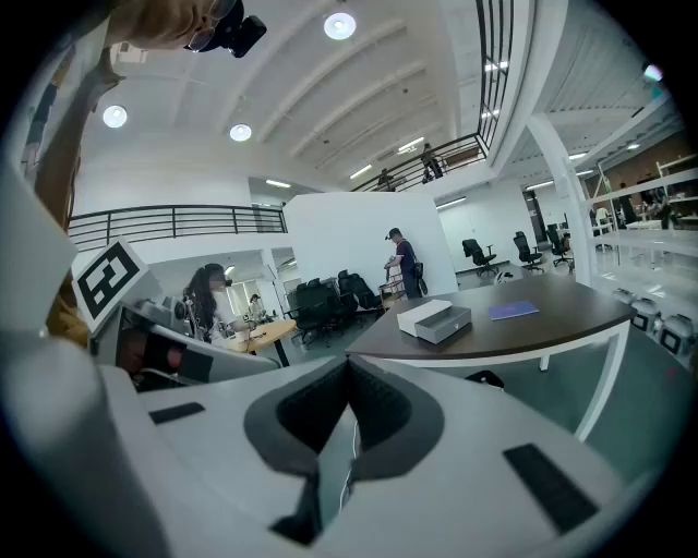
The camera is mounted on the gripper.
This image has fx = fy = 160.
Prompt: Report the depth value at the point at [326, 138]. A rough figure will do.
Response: ~5.3 m

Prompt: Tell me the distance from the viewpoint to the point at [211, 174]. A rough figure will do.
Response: ~3.4 m

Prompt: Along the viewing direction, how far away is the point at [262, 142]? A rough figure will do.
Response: ~4.5 m

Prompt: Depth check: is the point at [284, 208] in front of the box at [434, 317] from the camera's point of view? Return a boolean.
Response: False

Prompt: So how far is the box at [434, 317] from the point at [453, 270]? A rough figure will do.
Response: ~2.6 m

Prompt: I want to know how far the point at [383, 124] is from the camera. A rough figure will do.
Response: ~4.8 m

